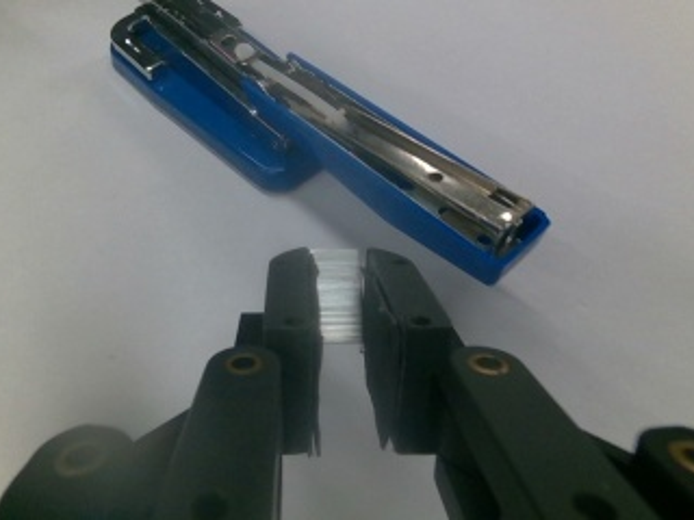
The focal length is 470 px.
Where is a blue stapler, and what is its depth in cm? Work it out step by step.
Position in the image: (274, 113)
Edges: (293, 186), (352, 91)
Size in pixels = sqrt((352 - 293)**2 + (186 - 91)**2) = 112 px
Actual size ~ 4.1 cm
Depth = focal length * actual size / size in pixels = 470 * 4.1 / 112 = 17.2 cm
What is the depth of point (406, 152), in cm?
14.4
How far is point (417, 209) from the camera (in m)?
0.135
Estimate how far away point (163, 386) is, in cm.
14.6
